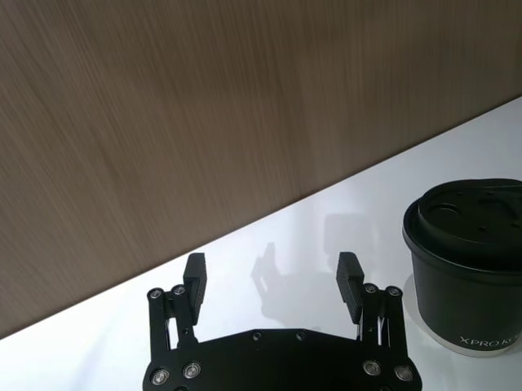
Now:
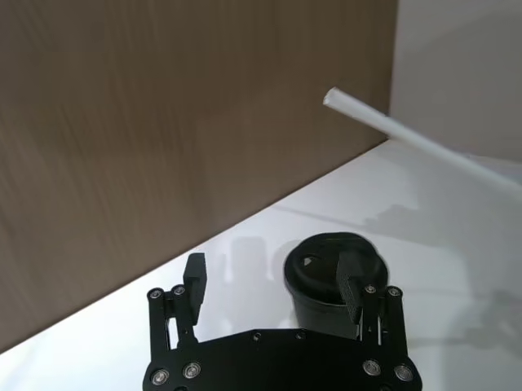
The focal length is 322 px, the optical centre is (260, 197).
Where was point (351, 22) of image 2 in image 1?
out of view
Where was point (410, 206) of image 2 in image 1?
out of view
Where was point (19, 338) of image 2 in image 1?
[104, 284]
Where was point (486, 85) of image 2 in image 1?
out of view
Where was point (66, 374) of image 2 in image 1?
[142, 322]
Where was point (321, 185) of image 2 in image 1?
[416, 147]
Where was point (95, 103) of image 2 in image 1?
[168, 46]
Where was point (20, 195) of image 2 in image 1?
[100, 144]
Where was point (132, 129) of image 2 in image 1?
[206, 76]
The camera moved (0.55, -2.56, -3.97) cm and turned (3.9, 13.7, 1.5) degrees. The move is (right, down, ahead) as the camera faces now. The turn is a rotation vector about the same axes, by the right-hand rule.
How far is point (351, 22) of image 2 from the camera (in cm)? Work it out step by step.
Same point in image 1: out of view, so can't triangulate
Depth by eye ≈ 53.6 cm
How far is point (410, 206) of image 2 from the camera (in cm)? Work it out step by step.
Same point in image 1: out of view, so can't triangulate
Depth by eye ≈ 50.3 cm
